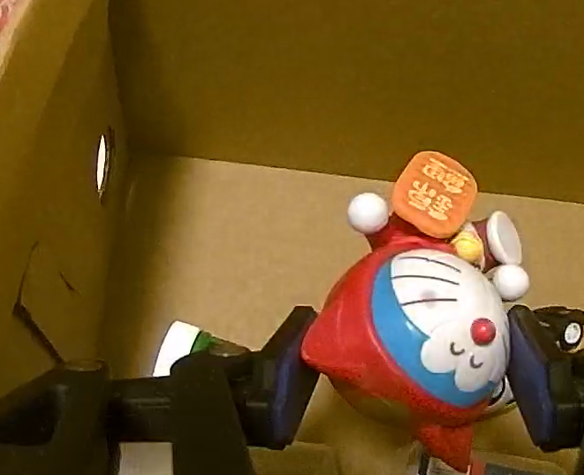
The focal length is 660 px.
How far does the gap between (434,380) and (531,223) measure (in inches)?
6.60

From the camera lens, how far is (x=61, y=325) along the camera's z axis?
0.18 metres

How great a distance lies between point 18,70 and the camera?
136mm

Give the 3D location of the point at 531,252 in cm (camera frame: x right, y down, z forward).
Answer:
(10.0, 0.7, 26.6)

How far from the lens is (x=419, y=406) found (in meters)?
0.13

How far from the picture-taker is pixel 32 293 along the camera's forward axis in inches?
6.27

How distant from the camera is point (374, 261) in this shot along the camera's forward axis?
5.58 inches

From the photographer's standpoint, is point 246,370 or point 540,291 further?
point 540,291

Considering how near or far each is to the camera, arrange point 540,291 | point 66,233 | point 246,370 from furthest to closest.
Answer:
point 540,291 → point 66,233 → point 246,370

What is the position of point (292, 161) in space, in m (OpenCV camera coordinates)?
(0.000, -0.031, 0.270)

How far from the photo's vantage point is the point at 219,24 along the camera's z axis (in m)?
0.20

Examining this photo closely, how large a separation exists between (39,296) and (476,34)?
0.501ft

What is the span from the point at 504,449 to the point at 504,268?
9.5 cm

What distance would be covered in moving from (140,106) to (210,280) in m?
0.07

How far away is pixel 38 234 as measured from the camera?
161mm

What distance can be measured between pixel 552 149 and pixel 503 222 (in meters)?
0.10

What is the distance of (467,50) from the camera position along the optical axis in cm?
20.5

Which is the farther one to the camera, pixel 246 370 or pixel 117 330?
pixel 117 330

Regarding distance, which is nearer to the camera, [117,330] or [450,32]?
[450,32]

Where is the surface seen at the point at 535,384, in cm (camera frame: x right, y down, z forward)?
(4.2, 2.7, 10.8)

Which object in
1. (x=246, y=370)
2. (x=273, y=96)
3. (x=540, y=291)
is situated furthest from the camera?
(x=540, y=291)

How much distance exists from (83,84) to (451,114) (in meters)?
0.13

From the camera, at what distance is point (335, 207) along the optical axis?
0.881 ft
